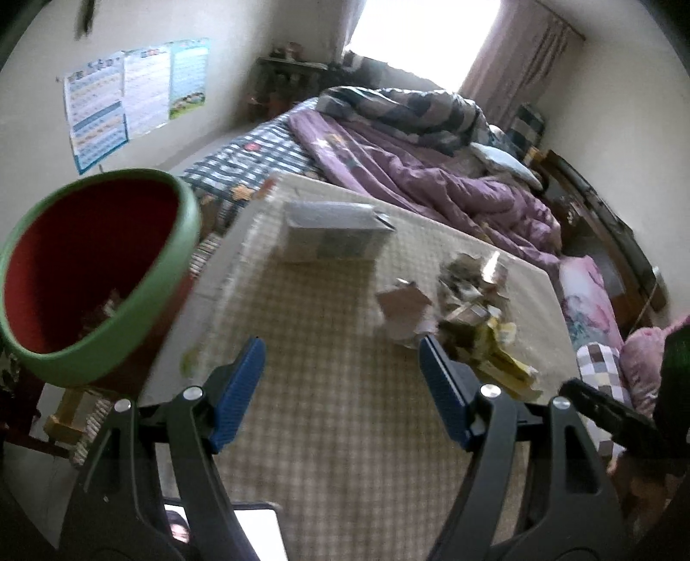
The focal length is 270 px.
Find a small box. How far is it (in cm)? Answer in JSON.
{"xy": [331, 233], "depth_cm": 23.5}
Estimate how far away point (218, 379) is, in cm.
7.9
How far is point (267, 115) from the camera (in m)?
2.30
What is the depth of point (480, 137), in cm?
136.0
